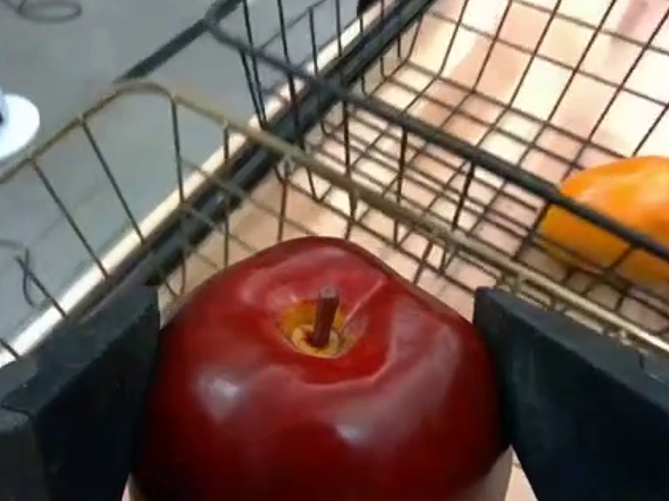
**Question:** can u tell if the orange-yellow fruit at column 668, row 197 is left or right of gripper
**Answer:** right

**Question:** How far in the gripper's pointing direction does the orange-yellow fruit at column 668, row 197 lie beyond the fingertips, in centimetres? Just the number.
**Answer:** 13.2

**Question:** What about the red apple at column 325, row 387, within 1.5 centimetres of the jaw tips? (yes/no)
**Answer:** No

